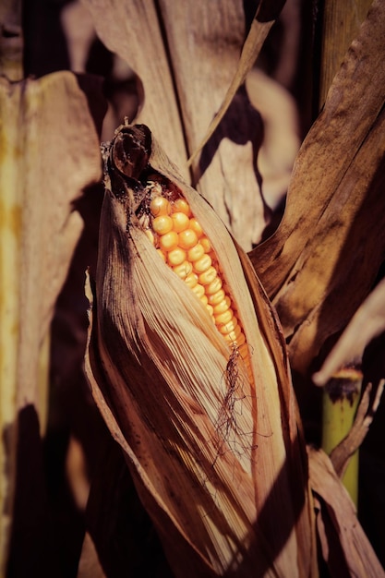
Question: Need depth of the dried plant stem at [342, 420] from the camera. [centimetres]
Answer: I'd estimate 32.0 cm.

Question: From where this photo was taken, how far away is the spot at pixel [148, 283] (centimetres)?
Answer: Roughly 24.2 cm from the viewpoint.

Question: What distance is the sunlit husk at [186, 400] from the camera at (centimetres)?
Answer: Somewhere near 25.8 cm.

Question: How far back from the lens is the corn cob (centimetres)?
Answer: 24.9 cm.

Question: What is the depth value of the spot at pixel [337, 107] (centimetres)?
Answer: It's 26.2 cm away.

